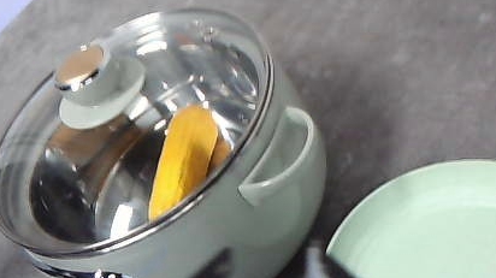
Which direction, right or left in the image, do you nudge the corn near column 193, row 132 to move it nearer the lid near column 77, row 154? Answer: Left.
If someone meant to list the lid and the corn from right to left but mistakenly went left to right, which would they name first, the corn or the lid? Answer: The lid.
